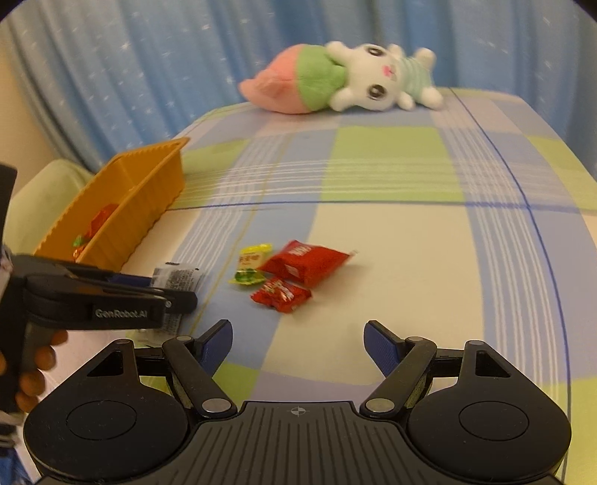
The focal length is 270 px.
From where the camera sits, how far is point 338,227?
25.1cm

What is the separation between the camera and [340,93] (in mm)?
394

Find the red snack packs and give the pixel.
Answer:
(302, 263)

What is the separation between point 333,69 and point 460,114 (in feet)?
0.721

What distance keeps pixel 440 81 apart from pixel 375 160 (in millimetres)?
435

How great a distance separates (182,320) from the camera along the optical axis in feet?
0.734

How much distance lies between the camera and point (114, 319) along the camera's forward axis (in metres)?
0.123

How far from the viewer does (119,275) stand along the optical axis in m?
0.202

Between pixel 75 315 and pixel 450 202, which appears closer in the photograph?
pixel 75 315

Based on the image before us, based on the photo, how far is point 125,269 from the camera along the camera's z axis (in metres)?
0.295

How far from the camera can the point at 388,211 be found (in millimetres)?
248

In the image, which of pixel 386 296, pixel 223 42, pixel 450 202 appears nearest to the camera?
pixel 386 296

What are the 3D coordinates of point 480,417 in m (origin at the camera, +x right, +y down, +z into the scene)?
(0.042, 0.036, 0.046)

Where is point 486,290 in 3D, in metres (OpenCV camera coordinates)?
(0.138, 0.024, 0.170)

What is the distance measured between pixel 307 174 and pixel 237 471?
1.033 ft

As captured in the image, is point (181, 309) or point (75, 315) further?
point (181, 309)

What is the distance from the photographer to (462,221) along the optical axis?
217 mm

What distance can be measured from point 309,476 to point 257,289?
193 mm
